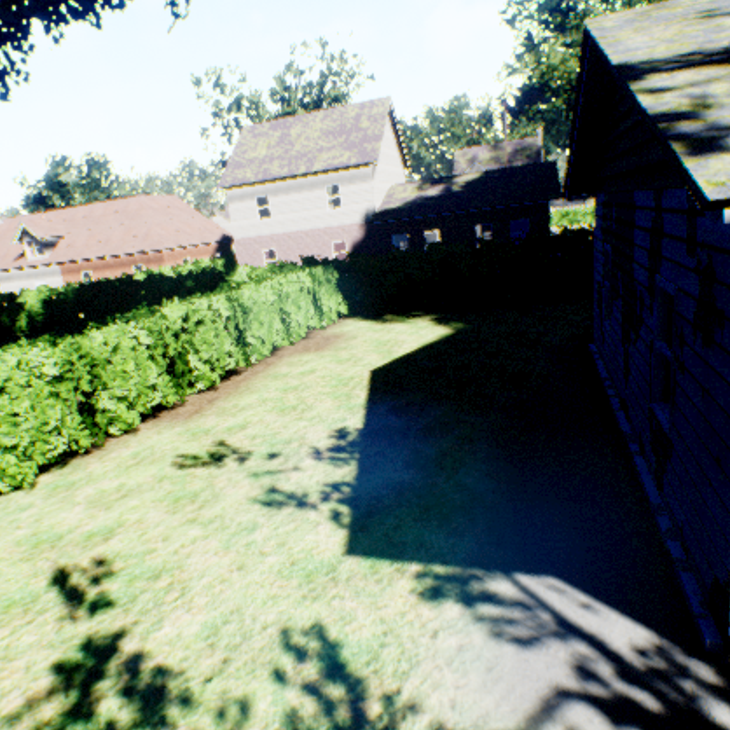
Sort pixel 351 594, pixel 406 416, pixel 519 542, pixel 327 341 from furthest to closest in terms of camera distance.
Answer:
pixel 327 341 > pixel 406 416 > pixel 519 542 > pixel 351 594

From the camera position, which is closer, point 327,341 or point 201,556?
point 201,556

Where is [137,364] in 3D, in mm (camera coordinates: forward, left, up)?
(11662, 4950, 8)

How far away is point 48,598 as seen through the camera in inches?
236

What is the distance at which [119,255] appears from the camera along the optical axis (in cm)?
4101

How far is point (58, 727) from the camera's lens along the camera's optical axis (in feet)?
14.1

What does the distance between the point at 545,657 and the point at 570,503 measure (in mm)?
2697

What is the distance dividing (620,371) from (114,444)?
369 inches

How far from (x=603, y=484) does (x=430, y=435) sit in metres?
2.93

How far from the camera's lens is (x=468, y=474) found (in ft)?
26.9

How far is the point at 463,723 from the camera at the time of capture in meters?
4.20

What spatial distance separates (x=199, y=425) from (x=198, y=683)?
7.16 meters

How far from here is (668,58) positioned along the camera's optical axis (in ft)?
16.6

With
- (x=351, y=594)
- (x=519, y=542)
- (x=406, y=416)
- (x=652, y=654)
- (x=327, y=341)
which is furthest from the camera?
(x=327, y=341)

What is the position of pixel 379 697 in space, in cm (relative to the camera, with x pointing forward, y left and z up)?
(446, -11, -268)

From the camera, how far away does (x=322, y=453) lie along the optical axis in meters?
9.39

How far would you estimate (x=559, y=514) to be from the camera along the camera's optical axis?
6.96 metres

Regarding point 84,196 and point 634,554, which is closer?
point 634,554

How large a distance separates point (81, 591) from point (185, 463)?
3493 millimetres

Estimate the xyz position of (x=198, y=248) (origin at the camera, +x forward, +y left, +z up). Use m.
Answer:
(44.37, 13.61, 9.35)

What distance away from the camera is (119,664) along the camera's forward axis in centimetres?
495

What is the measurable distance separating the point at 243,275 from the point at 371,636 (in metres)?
21.0

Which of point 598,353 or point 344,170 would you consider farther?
point 344,170
